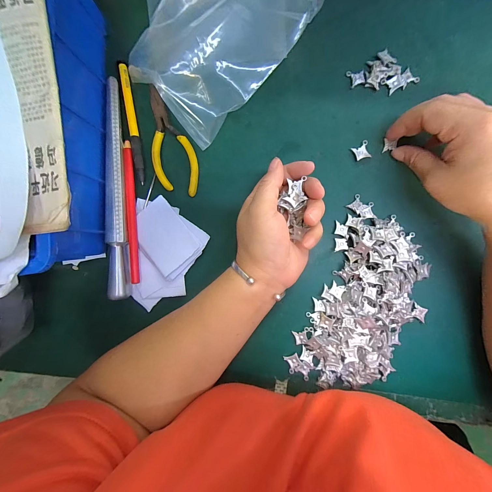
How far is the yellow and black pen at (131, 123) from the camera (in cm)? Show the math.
Edges: (121, 62), (143, 185)
Physical size across the line of sight ≈ 13.9 cm
Size in pixels = √((143 − 121)² + (185 − 62)²) = 125 px
Focal length ≈ 230 px
Depth = focal length × physical size ÷ size in pixels = 230 × 13.9 ÷ 125 = 25.6 cm
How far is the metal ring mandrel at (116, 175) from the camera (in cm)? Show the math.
Edges: (109, 77), (120, 299)
Physical size across the line of sight ≈ 24.2 cm
Size in pixels = √((120 − 109)² + (299 − 77)²) = 222 px
Depth = focal length × physical size ÷ size in pixels = 230 × 24.2 ÷ 222 = 25.1 cm
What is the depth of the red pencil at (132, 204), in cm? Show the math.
Edges: (127, 140), (134, 284)
Physical size across the line of sight ≈ 15.9 cm
Size in pixels = √((134 − 127)² + (284 − 140)²) = 144 px
Depth = focal length × physical size ÷ size in pixels = 230 × 15.9 ÷ 144 = 25.4 cm
